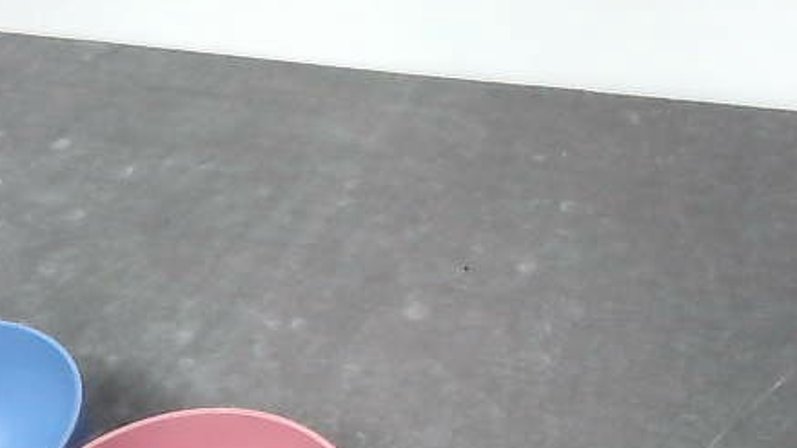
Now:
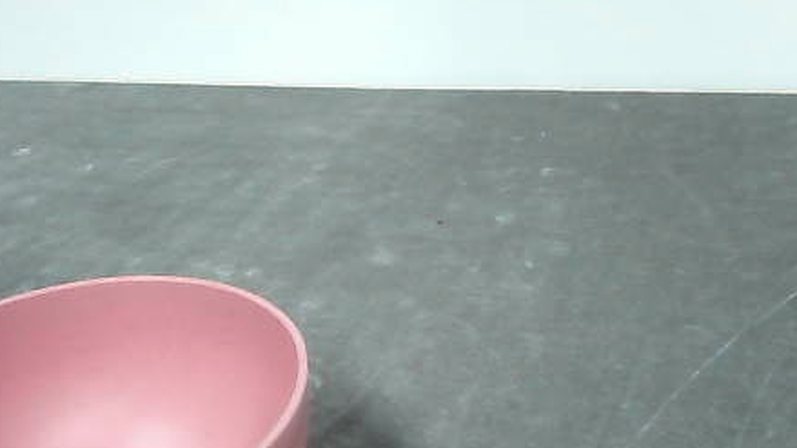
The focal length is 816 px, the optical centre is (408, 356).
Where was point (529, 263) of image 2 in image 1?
[547, 328]
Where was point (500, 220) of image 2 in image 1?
[522, 269]
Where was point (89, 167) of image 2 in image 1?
[129, 171]
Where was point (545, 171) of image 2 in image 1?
[564, 205]
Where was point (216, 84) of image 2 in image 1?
[242, 55]
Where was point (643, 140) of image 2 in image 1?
[659, 168]
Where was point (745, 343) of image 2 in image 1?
[732, 438]
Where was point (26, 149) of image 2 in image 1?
[64, 140]
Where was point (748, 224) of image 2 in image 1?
[748, 290]
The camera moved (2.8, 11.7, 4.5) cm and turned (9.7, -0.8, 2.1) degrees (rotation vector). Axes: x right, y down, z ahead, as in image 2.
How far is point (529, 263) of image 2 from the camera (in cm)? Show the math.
In image 1: (547, 328)
Lens distortion: small
With the camera's turn undone = (547, 328) rotated by (-9.7, 0.8, -2.1) degrees = (561, 462)
Disparity in y = 462 − 263 = 199 px
Pixels from centre = 462 − 356 = 106 px
Depth = (focal length × move down − pixels from centre × move ahead) / disparity = (816 × 11.7 − 106 × 4.5) / 199 = (9547.2 − 477) / 199 = 9070.2 / 199 = 45.6 cm
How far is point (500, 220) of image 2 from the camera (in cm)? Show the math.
In image 1: (522, 269)
Lens distortion: small
With the camera's turn undone = (522, 269) rotated by (-9.7, 0.8, -2.1) degrees = (532, 403)
Disparity in y = 403 − 220 = 183 px
Pixels from centre = 403 − 356 = 47 px
Depth = (focal length × move down − pixels from centre × move ahead) / disparity = (816 × 11.7 − 47 × 4.5) / 183 = (9547.2 − 211.5) / 183 = 9335.7 / 183 = 51.0 cm
